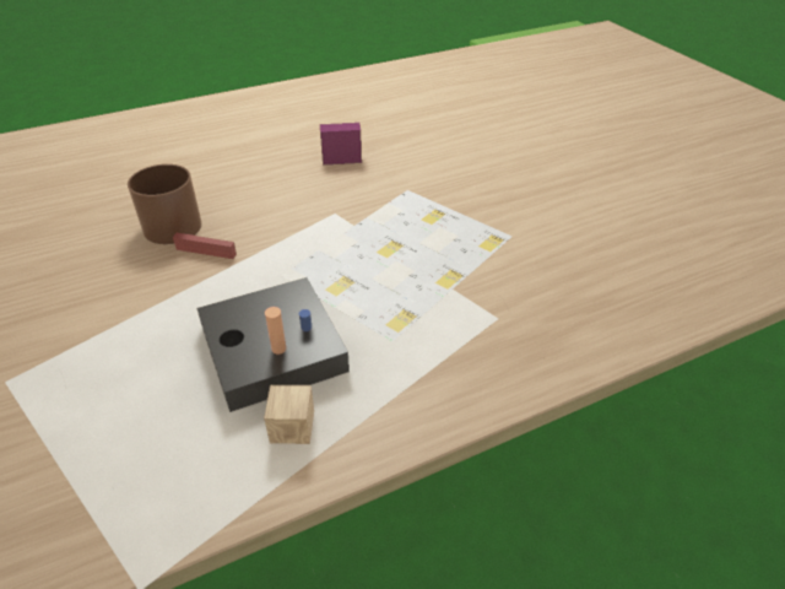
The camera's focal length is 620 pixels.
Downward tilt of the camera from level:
42°
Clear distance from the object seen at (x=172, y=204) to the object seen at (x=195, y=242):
0.008 metres
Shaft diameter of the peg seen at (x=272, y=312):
0.018 metres
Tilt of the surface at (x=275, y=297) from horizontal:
0°
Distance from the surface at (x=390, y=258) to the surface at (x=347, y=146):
0.291 metres
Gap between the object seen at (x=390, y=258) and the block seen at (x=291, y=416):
0.144 metres
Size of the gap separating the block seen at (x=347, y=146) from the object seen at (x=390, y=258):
0.123 metres
